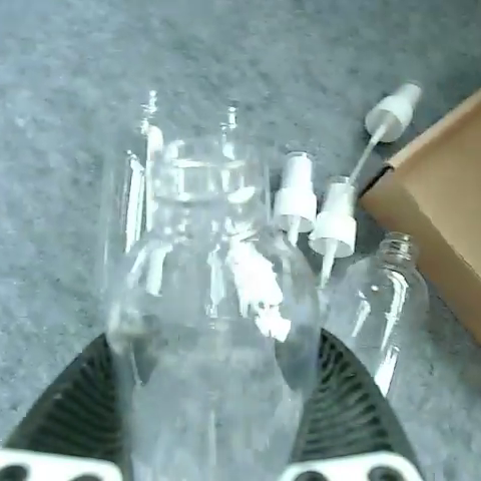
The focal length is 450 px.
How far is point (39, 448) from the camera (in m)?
0.076
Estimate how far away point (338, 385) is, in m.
0.097
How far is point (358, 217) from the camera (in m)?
0.259
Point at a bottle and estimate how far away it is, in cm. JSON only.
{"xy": [379, 301], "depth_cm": 24.5}
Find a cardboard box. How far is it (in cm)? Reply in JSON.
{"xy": [448, 190], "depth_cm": 27.2}
